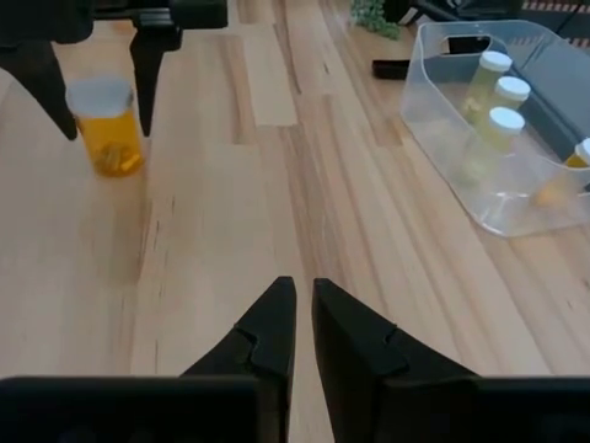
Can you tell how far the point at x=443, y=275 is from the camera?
29.4 cm, roughly.
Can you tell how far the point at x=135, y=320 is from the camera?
23.9 cm, roughly.
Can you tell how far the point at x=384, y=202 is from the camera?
33.3 cm, roughly.
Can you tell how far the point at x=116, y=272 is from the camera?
25.8 cm, roughly.
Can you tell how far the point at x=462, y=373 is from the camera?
6.2 cm, roughly.
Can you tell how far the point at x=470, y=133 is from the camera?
31.6 cm, roughly.
